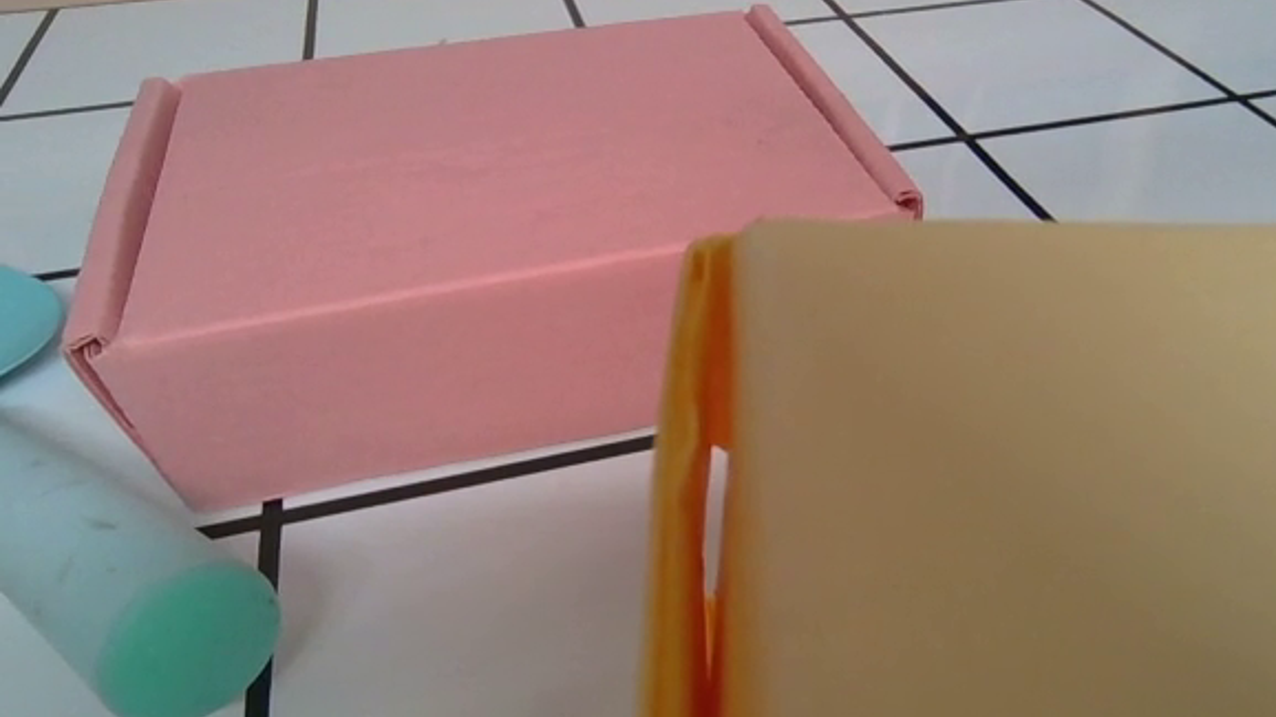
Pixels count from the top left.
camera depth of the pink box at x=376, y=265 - 15.6 cm.
